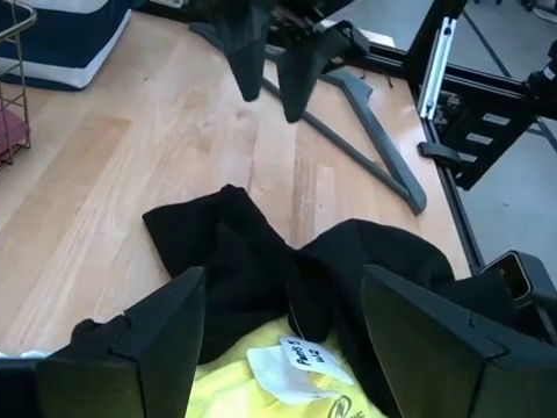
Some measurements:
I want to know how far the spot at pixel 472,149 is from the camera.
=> Around 73.4 cm
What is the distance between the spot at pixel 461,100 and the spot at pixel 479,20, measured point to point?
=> Around 440.0 cm
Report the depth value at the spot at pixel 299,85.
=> Around 29.5 cm
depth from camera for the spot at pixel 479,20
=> Around 423.1 cm
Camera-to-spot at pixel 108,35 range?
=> Around 43.2 cm
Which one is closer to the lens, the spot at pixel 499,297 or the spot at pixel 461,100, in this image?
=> The spot at pixel 499,297
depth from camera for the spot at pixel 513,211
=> Around 201.6 cm
